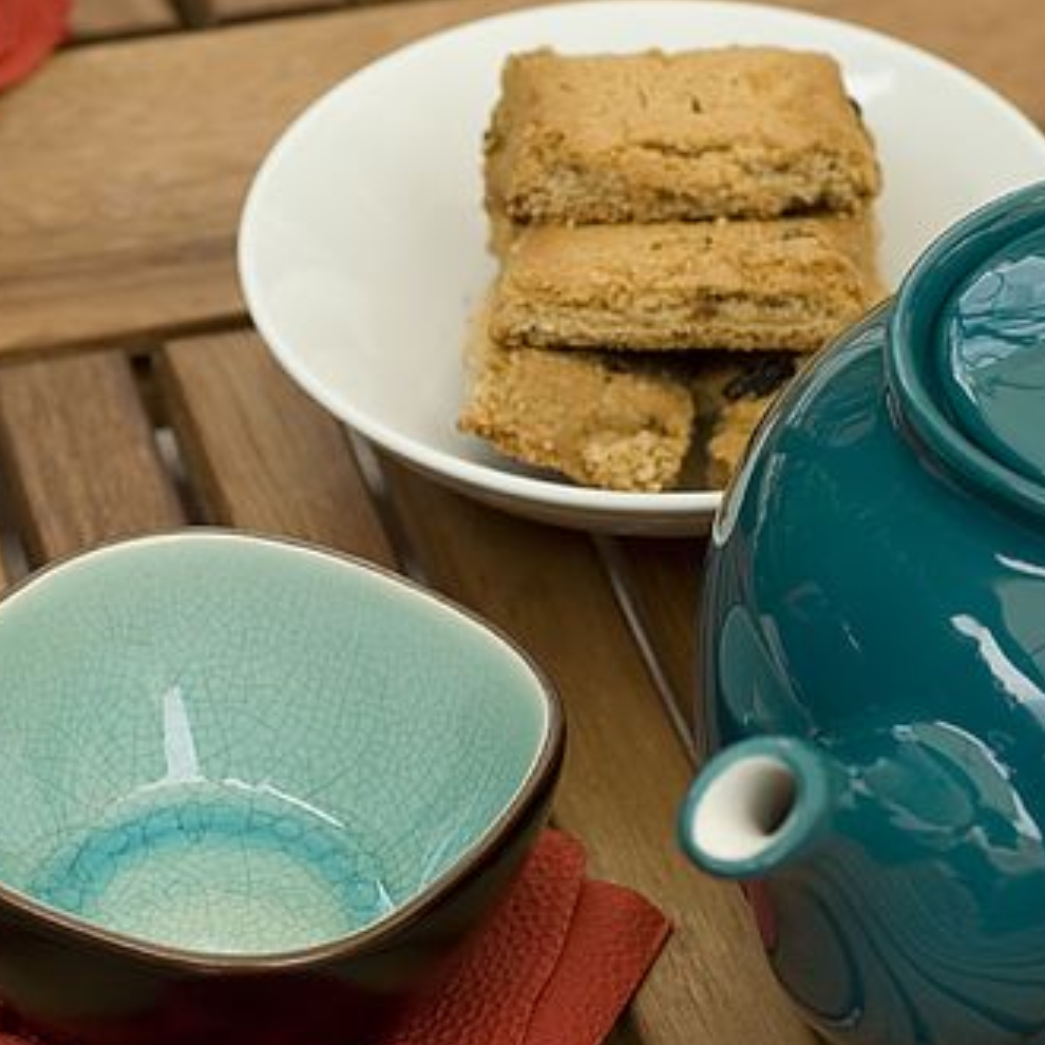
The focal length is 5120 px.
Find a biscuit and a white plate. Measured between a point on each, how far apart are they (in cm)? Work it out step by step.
Biscuit: at (676, 137), depth ≈ 94.5 cm
White plate: at (432, 264), depth ≈ 99.7 cm
Offset across the image ≈ 5.0 cm
Depth offset = 99.7 - 94.5 = 5.2 cm
Straight-line distance = sqrt(offset across the image^2 + depth offset^2) = sqrt(5.0^2 + 5.2^2) = 7.2 cm
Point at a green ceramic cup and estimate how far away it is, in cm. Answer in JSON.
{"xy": [210, 796], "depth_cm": 91.4}
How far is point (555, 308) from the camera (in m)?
0.935
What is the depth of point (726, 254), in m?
0.936
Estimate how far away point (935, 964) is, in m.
0.791
